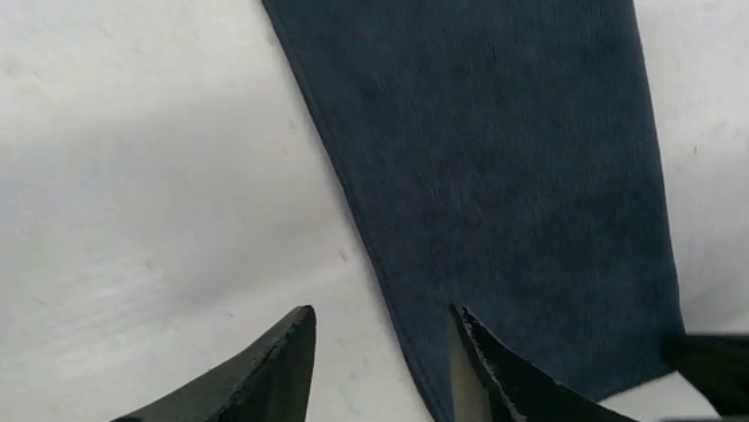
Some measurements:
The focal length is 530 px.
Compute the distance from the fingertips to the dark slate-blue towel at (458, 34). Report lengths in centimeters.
Around 11.3 cm.

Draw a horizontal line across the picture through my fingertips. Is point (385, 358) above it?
No.

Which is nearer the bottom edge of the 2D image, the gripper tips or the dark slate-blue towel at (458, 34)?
The gripper tips.

